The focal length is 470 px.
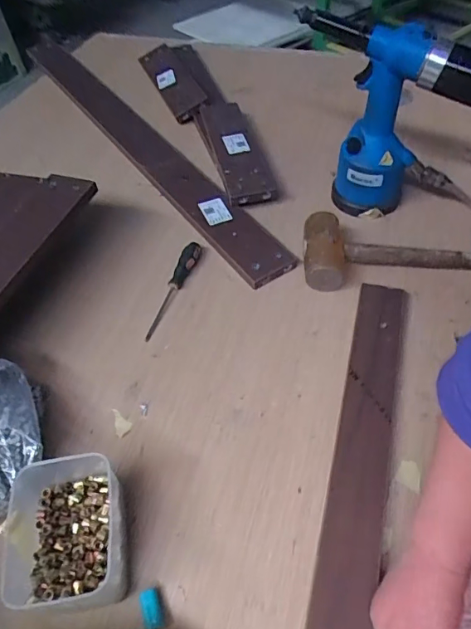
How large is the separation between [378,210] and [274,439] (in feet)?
1.465

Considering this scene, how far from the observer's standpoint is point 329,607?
44.9 cm

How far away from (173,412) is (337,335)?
24.0cm

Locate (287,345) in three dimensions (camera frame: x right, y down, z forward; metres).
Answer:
(0.072, 0.043, 0.648)

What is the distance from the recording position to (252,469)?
53.6 cm

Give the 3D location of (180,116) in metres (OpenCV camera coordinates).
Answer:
(-0.119, -0.428, 1.012)

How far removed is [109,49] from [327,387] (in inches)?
45.39

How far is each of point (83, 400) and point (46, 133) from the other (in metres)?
0.683

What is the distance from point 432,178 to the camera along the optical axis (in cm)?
77.2

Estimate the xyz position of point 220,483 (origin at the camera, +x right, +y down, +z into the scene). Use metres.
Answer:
(-0.016, 0.192, 0.531)

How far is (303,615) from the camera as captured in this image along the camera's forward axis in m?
0.454

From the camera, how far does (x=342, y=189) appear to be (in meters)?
0.778

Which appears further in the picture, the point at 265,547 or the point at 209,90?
the point at 209,90

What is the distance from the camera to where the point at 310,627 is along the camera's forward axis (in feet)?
1.429

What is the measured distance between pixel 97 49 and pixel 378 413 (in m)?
1.228

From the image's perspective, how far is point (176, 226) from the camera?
80.9cm

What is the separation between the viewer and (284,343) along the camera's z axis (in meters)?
0.649

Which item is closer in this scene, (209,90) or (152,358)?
(152,358)

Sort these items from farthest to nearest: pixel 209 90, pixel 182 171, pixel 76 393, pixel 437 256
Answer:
1. pixel 209 90
2. pixel 182 171
3. pixel 437 256
4. pixel 76 393

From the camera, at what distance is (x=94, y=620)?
0.457 metres

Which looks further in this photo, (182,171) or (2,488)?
(182,171)

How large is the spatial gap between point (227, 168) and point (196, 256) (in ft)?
0.691

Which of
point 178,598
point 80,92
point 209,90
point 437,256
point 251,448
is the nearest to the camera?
point 178,598
